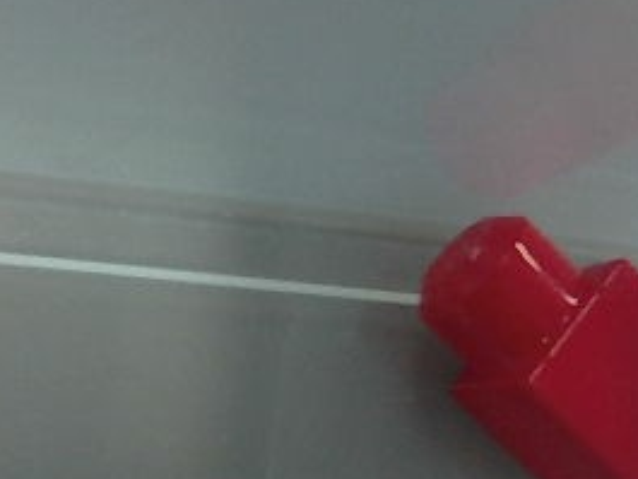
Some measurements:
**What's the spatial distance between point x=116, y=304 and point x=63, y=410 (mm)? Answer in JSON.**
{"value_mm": 22}

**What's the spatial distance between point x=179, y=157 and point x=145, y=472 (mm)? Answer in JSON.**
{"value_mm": 60}

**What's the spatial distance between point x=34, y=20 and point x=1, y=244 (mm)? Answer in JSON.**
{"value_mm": 44}

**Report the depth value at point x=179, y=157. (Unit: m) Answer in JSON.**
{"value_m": 0.214}

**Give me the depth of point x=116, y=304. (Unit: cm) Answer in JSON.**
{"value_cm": 20.3}

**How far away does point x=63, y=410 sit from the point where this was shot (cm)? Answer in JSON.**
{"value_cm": 19.7}

